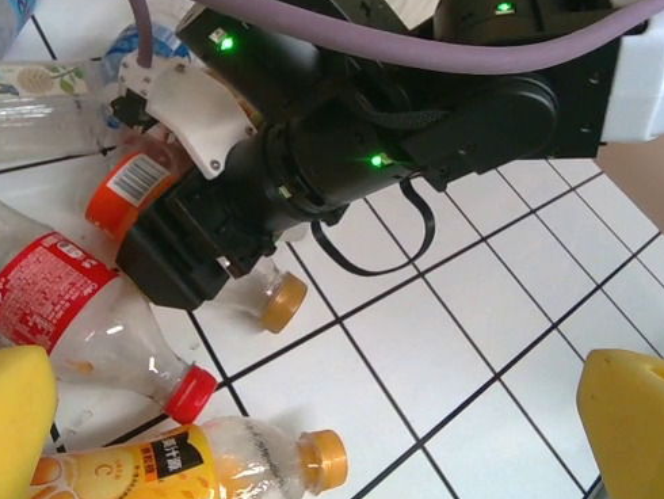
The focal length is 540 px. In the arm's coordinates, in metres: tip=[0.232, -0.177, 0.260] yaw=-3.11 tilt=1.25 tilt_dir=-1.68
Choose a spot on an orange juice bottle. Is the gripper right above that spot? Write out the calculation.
Orange juice bottle: at (190, 463)
Going straight down, the gripper lands: below the image
Gap right in the image ≈ 0.017 m
Gap up in the image ≈ 0.035 m
Image right, in the arm's axes = (cos(yaw), sin(yaw)) = (cos(-3.11), sin(-3.11)) = (-1.000, -0.032)
Image up, in the arm's axes = (-sin(yaw), cos(yaw)) = (0.032, -1.000)
Move = gap right × image right + gap up × image up = 0.017 × (-1.000, -0.032) + 0.035 × (0.032, -1.000) = (-0.016, -0.036) m
Goal = tip + move = (0.232, -0.177) + (-0.016, -0.036) = (0.216, -0.213) m
Distance to move = √((-0.016)² + (-0.036)²) = 0.039 m
Lined up (within 0.02 m)? 0.039 ≥ 0.02, so no
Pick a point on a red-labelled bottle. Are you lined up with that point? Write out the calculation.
Red-labelled bottle: at (48, 285)
Going straight down, the gripper lands: below the image
Gap right in the image ≈ -0.070 m
Gap up in the image ≈ 0.110 m
Image right, in the arm's axes = (cos(yaw), sin(yaw)) = (cos(-3.11), sin(-3.11)) = (-1.000, -0.032)
Image up, in the arm's axes = (-sin(yaw), cos(yaw)) = (0.032, -1.000)
Move = gap right × image right + gap up × image up = -0.070 × (-1.000, -0.032) + 0.110 × (0.032, -1.000) = (0.074, -0.108) m
Goal = tip + move = (0.232, -0.177) + (0.074, -0.108) = (0.306, -0.285) m
Distance to move = √(0.074² + (-0.108)²) = 0.131 m
Lined up (within 0.02 m)? 0.131 ≥ 0.02, so no
